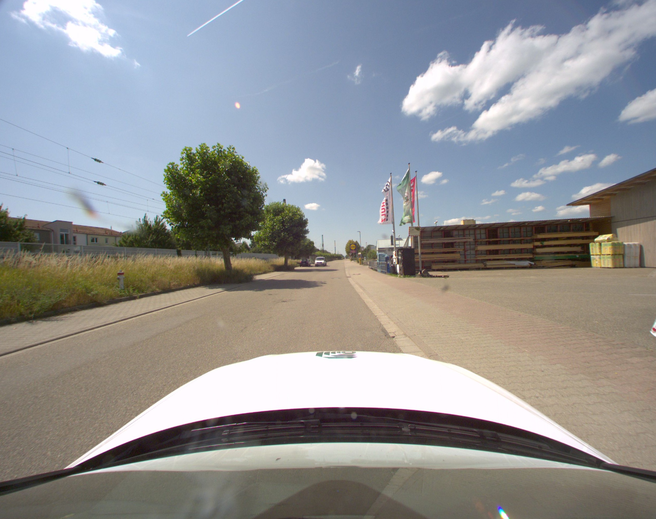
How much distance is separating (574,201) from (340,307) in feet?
128

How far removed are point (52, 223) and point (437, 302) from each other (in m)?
59.5

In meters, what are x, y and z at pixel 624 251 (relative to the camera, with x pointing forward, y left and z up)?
(25.73, -30.58, 0.68)

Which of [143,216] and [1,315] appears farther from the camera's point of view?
[143,216]

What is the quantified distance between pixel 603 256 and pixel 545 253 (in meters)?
5.47

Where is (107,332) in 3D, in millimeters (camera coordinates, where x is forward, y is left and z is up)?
(5376, 4940, -1617)

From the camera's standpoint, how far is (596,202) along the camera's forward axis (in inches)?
1195

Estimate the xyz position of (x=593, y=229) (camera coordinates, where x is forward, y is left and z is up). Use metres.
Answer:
(30.95, -32.95, 3.50)

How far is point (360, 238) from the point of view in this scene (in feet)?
155

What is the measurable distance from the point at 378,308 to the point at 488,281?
324 inches

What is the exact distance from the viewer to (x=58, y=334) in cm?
513

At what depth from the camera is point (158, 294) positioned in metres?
11.4

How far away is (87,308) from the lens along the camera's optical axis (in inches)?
319

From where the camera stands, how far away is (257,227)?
17080 mm

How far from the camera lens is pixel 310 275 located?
23.4 metres

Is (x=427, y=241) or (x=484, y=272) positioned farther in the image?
(x=427, y=241)

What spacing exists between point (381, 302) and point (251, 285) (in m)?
9.49

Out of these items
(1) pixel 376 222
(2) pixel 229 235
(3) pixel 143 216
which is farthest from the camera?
(3) pixel 143 216

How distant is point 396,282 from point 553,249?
2953 centimetres

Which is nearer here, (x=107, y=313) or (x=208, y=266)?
(x=107, y=313)

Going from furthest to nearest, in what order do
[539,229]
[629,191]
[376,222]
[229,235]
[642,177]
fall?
[539,229], [629,191], [642,177], [376,222], [229,235]

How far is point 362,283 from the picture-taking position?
47.9 feet

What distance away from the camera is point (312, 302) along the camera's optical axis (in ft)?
28.8
